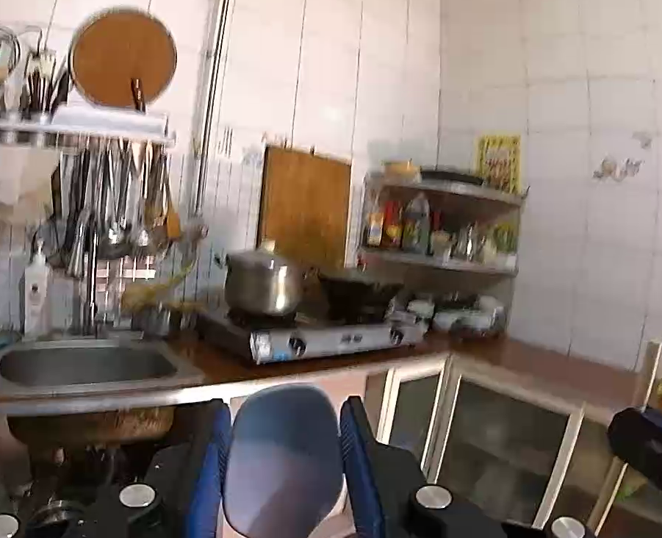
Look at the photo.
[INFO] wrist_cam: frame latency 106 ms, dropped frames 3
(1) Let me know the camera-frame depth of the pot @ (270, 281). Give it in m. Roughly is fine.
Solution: 1.3 meters
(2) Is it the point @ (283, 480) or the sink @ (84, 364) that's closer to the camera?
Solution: The point @ (283, 480)
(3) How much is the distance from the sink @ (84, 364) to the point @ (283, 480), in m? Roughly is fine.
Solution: 1.1 meters
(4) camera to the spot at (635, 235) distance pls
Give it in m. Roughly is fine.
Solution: 1.6 meters
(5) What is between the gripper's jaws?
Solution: A rounded, blue-grey flat object
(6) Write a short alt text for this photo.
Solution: A tiled kitchen corner with a sink, a gas stove and hanging utensils, seen from behind a robot gripper.
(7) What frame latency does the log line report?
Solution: The log line reports a frame latency of 106 ms.
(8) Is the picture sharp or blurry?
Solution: Somewhat soft and blurry
